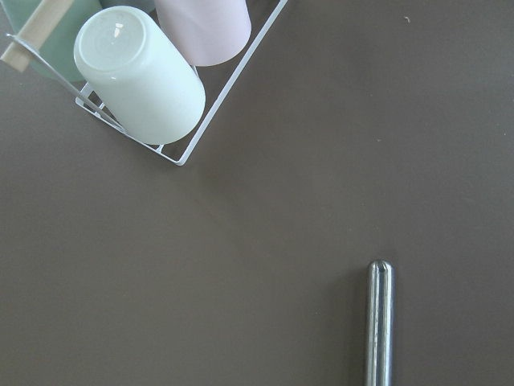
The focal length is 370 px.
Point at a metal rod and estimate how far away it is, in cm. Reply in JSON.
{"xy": [381, 273], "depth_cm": 34.3}
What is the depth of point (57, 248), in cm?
37.9
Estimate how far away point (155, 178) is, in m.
0.39
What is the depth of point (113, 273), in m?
0.37
